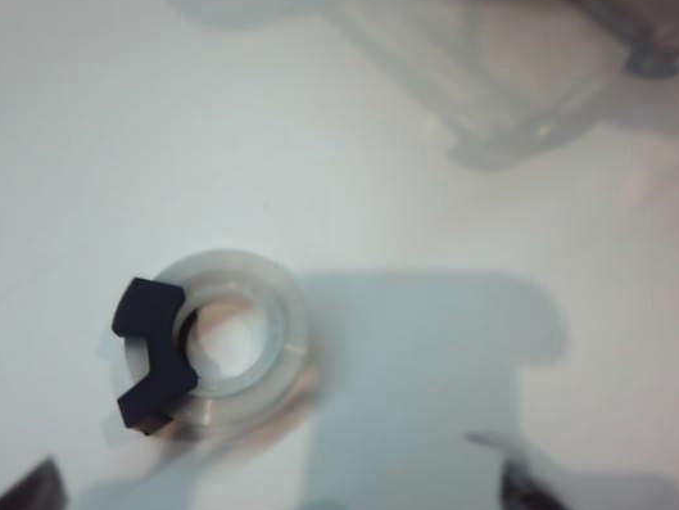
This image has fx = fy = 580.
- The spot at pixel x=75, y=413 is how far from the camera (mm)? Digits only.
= 163
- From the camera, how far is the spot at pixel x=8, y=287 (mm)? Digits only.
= 179
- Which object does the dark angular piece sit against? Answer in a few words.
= The translucent ring
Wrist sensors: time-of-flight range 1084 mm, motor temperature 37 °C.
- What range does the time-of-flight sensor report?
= The time-of-flight sensor reports 1084 mm.
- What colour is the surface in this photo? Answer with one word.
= White
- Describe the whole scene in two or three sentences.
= A pale, translucent ring with a dark angular piece on one side rests on a plain surface. A blurry, see-through object is at the upper right, and soft shadows fall across the scene. Dark gripper tips poke in at the bottom edge.
